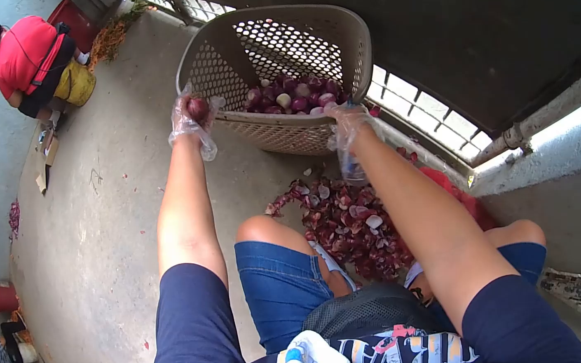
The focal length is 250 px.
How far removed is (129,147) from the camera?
1038mm

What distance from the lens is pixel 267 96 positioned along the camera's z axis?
2.568 ft

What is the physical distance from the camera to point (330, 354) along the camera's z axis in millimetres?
206

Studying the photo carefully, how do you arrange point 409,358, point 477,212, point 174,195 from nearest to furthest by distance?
point 409,358, point 174,195, point 477,212

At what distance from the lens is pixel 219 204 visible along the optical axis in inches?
34.43

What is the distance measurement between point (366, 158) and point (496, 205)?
512 millimetres

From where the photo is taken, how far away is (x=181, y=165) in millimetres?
361

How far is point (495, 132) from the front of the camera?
0.474 metres

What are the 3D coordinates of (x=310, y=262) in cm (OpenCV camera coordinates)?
(3.5, 14.7, 44.3)

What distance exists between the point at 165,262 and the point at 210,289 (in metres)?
0.067

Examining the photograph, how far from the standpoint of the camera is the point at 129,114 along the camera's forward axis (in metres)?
1.080

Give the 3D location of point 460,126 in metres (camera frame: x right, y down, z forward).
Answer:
(0.596, -0.191, 0.730)

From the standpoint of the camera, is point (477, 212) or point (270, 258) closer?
point (270, 258)

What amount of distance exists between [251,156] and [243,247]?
501mm

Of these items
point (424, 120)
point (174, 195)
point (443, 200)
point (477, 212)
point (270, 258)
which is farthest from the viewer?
point (424, 120)

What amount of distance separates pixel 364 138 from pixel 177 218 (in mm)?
275

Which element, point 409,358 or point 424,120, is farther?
point 424,120

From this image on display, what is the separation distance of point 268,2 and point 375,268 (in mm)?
897

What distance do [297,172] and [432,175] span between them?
0.432m

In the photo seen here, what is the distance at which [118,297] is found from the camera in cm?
96.0

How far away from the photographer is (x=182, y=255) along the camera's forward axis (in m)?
0.258

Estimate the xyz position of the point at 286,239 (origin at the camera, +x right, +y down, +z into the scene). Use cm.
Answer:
(-0.8, 10.3, 44.1)

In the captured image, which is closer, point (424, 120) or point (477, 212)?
point (477, 212)
